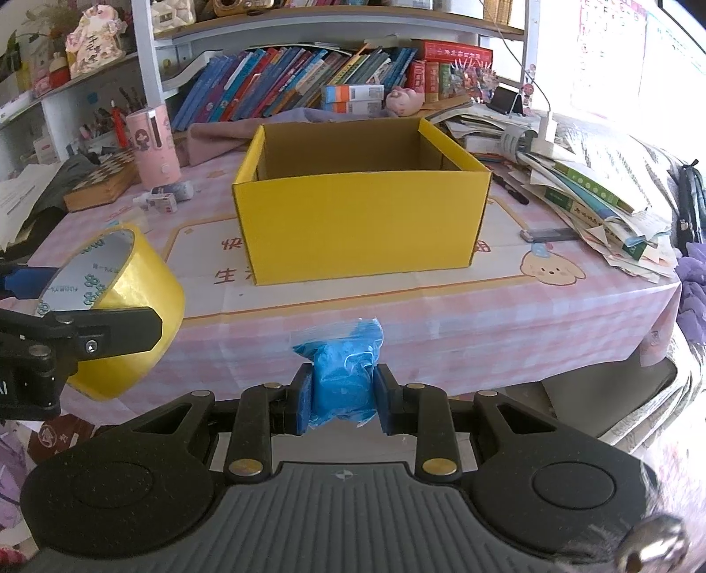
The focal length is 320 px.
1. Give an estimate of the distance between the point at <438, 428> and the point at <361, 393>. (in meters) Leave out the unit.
0.056
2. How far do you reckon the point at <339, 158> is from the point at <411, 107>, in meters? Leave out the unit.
0.373
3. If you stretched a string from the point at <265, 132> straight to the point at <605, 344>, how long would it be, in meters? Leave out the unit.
0.606
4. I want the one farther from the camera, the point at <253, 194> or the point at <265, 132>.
point at <265, 132>
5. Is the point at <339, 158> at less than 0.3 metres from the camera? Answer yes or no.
No.
